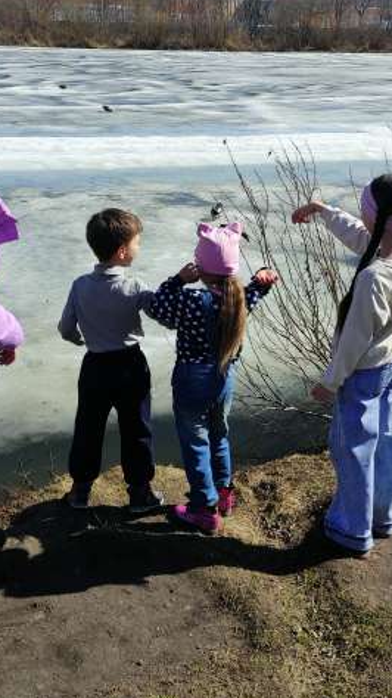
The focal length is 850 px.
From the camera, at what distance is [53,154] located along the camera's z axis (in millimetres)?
10726

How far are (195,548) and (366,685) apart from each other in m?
0.92

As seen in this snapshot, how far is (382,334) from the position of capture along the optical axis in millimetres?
3099

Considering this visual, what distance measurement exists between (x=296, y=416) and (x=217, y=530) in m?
1.83

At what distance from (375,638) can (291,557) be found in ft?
1.86

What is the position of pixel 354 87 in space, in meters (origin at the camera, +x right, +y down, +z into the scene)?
(3.80, -6.25, 19.95)

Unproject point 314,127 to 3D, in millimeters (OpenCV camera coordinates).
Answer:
(1895, -3533, 13332)

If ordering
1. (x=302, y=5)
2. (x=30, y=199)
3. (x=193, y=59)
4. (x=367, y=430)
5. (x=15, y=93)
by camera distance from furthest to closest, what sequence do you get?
(x=302, y=5) → (x=193, y=59) → (x=15, y=93) → (x=30, y=199) → (x=367, y=430)

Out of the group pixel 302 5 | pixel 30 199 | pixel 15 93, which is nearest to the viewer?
pixel 30 199

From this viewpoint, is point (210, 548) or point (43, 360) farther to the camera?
point (43, 360)

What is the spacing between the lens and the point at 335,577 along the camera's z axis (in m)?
3.25

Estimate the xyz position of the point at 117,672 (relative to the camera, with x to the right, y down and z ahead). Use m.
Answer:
(-0.25, 1.02, 2.74)

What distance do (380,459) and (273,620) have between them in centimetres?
80

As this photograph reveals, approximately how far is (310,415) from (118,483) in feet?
4.05

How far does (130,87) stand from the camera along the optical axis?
19.2 m

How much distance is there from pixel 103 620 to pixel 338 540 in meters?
0.98

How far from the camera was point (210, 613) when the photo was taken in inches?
120

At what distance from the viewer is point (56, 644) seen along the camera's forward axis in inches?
113

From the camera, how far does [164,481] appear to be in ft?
13.5

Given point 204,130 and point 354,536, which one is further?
point 204,130

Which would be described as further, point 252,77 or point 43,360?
point 252,77

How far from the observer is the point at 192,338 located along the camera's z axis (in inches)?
127

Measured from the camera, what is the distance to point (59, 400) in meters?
4.90
